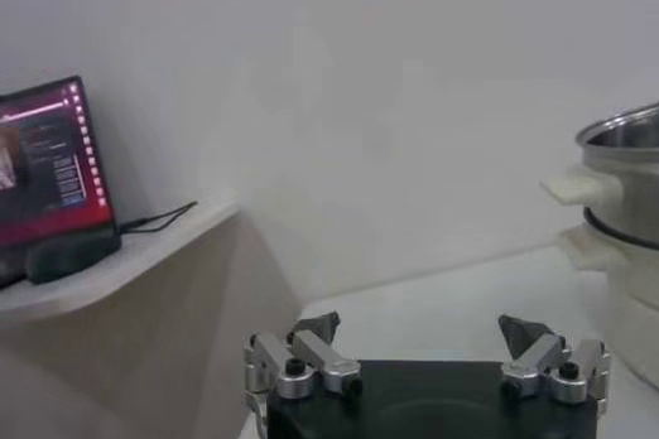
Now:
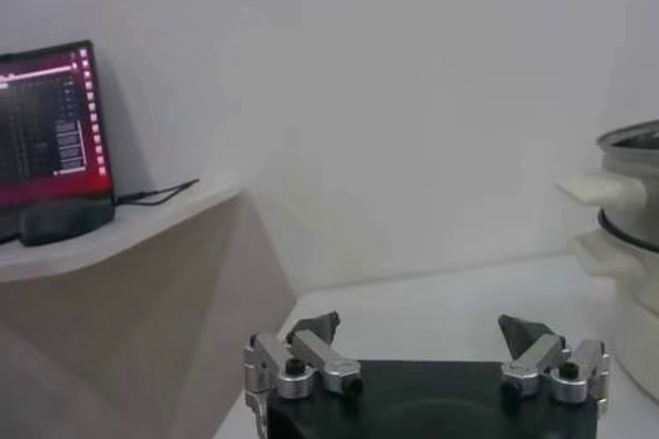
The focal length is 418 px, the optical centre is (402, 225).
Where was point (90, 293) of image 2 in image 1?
[101, 320]
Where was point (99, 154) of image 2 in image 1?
[97, 186]
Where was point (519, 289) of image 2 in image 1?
[518, 283]
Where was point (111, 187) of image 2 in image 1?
[113, 216]
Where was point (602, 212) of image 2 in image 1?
[587, 207]
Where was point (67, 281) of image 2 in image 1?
[78, 311]
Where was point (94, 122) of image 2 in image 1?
[90, 156]
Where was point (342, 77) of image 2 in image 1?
[328, 89]
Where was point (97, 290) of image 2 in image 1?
[108, 317]
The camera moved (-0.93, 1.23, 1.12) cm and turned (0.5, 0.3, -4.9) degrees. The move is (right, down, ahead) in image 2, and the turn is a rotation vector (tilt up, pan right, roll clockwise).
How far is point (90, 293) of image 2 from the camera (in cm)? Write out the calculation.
In image 1: (101, 320)
Lens distortion: small
Without the rotation = (101, 320) rotated by (-0.5, -0.3, 4.9) degrees = (90, 298)
Shift in y = 298 - 293 = 5 px, too small to triangulate
Depth by eye ≈ 75.7 cm
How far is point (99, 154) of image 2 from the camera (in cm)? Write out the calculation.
In image 1: (97, 186)
Lens distortion: small
Without the rotation = (97, 186) rotated by (-0.5, -0.3, 4.9) degrees = (98, 163)
Shift in y = 163 - 154 = 9 px, too small to triangulate
Depth by eye ≈ 65.8 cm
